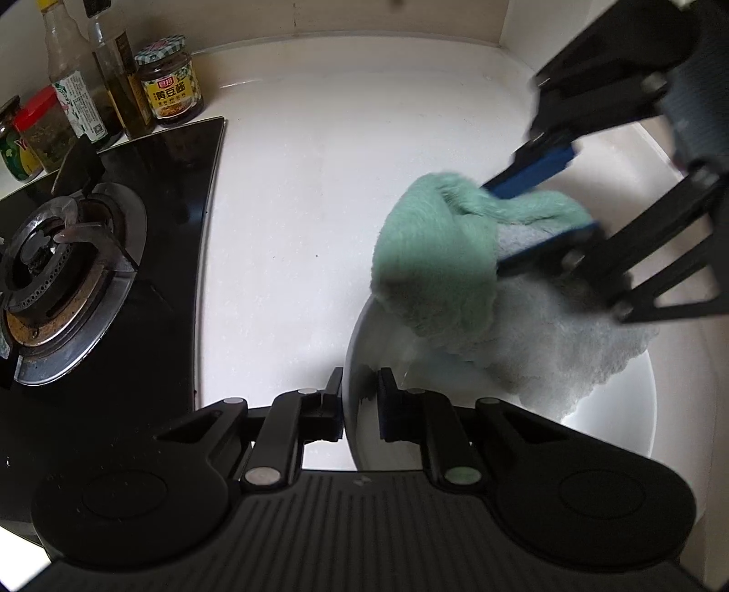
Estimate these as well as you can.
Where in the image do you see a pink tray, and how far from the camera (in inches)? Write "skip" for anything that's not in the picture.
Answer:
skip
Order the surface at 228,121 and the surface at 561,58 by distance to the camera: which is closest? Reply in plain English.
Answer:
Comparing how far the surface at 228,121 and the surface at 561,58 are from the camera, the nearer is the surface at 561,58.
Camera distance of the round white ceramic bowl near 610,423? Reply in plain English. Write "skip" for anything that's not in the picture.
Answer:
Looking through the camera, the round white ceramic bowl near 610,423 is about 7.1 inches away.
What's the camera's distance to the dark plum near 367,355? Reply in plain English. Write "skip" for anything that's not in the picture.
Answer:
skip
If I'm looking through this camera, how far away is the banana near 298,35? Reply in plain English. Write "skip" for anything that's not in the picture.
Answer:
skip
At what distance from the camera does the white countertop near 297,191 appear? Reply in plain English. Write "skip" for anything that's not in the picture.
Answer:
In this image, the depth of the white countertop near 297,191 is roughly 10.3 inches.
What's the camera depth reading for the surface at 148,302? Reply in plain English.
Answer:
The surface at 148,302 is at a depth of 8.1 inches.
